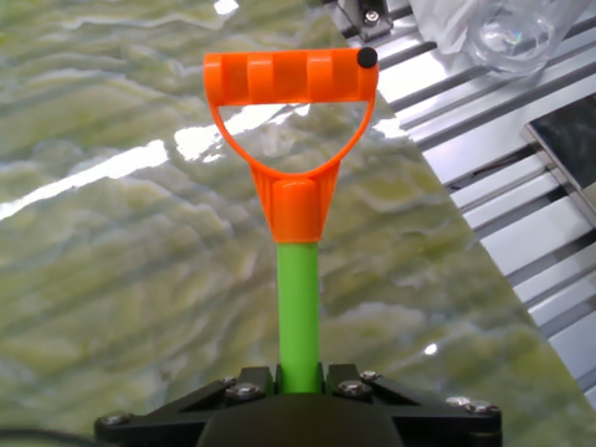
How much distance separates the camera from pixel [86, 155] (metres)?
Looks like 0.405 metres.

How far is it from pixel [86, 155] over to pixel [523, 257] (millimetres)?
approx 321 millimetres

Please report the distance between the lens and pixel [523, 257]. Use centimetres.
About 39.9 centimetres from the camera.

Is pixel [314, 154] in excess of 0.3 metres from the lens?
yep

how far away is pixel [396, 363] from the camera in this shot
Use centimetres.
36.2 centimetres, roughly.

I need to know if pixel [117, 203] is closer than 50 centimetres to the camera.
yep

